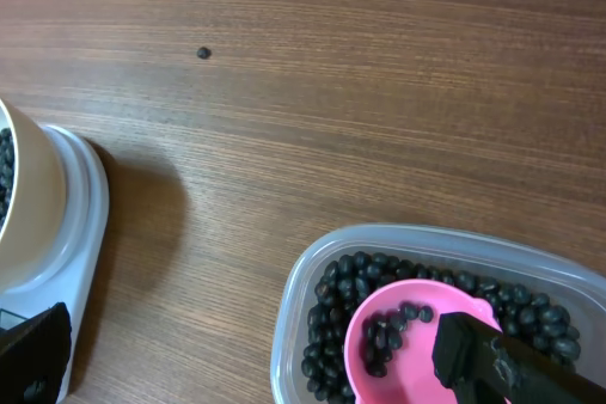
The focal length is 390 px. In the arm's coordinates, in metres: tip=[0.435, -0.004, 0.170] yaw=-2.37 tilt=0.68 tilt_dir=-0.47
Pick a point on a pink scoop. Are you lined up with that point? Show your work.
Pink scoop: at (406, 334)
Going straight down, the gripper lands at: (318, 298)
Offset right in the picture ≈ 0.046 m
Offset up in the picture ≈ -0.019 m
Picture right, in the arm's axes = (cos(yaw), sin(yaw)) = (cos(-2.37), sin(-2.37)) = (-0.717, -0.697)
Picture up, in the arm's axes = (-sin(yaw), cos(yaw)) = (0.697, -0.717)
Move = offset right × picture right + offset up × picture up = 0.046 × (-0.717, -0.697) + (-0.019) × (0.697, -0.717) = (-0.046, -0.018) m
Goal = tip + move = (0.435, -0.004) + (-0.046, -0.018) = (0.389, -0.022) m
Length of the move = √((-0.046)² + (-0.018)²) = 0.049 m
Lined up (within 0.02 m)? 0.049 ≥ 0.02, so no
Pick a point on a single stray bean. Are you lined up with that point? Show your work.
Single stray bean: at (204, 53)
Going straight down, the gripper lands at: (318, 298)
Offset right in the picture ≈ -0.097 m
Offset up in the picture ≈ 0.196 m
Picture right, in the arm's axes = (cos(yaw), sin(yaw)) = (cos(-2.37), sin(-2.37)) = (-0.717, -0.697)
Picture up, in the arm's axes = (-sin(yaw), cos(yaw)) = (0.697, -0.717)
Move = offset right × picture right + offset up × picture up = -0.097 × (-0.717, -0.697) + 0.196 × (0.697, -0.717) = (0.206, -0.073) m
Goal = tip + move = (0.435, -0.004) + (0.206, -0.073) = (0.641, -0.077) m
Length of the move = √(0.206² + (-0.073)²) = 0.219 m
Lined up (within 0.02 m)? 0.219 ≥ 0.02, so no
